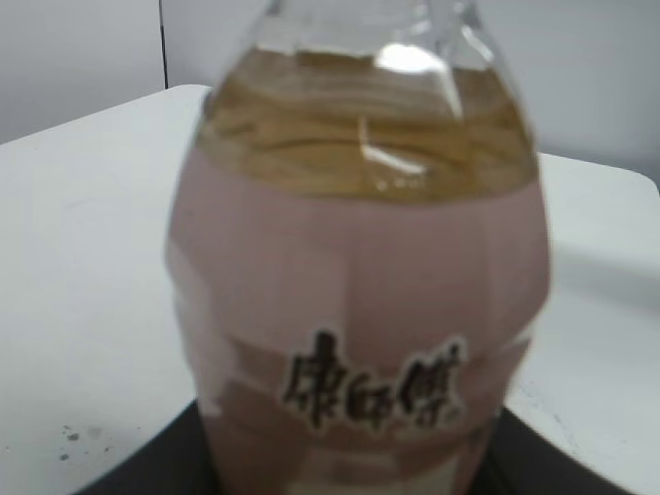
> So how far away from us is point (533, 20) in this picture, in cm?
I'd estimate 52.4 cm.
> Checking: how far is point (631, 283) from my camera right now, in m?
0.375 m.
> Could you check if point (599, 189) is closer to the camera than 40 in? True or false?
true
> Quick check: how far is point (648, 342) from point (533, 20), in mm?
Around 351 mm, point to point.
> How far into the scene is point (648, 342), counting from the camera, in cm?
I'd say 32.1 cm.
